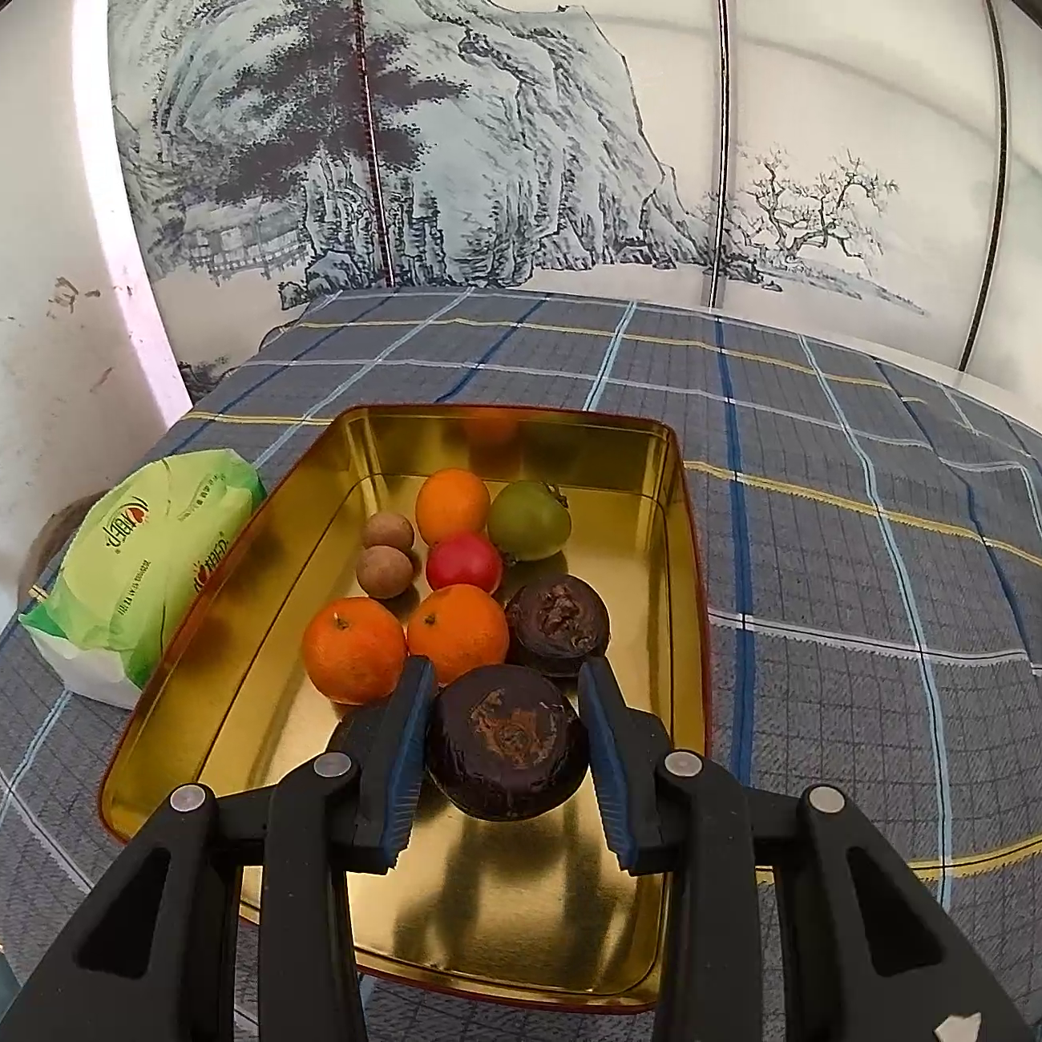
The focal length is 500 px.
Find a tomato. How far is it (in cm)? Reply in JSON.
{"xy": [470, 559], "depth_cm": 20.2}
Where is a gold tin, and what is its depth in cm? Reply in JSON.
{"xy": [532, 913], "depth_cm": 12.5}
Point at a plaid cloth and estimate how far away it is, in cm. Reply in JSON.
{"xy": [888, 530], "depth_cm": 23.8}
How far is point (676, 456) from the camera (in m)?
0.213
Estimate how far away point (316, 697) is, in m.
0.185
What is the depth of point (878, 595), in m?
0.205
